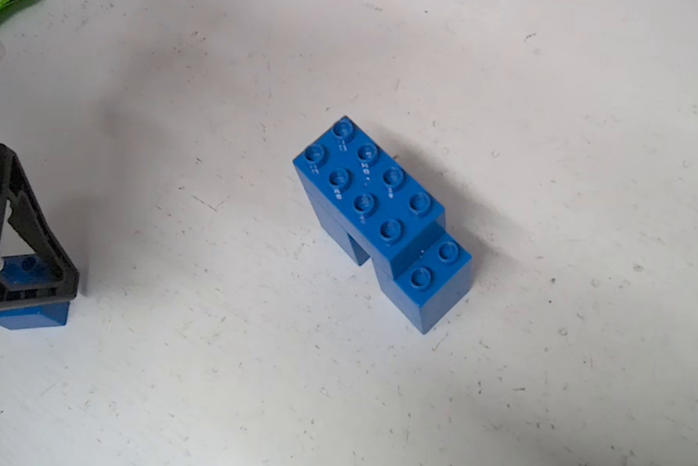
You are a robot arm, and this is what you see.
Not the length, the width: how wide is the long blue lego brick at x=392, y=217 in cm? ~3.3 cm.
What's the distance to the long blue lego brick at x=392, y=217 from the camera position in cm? ~21.5 cm.
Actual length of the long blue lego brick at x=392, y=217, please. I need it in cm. ~6.6 cm.
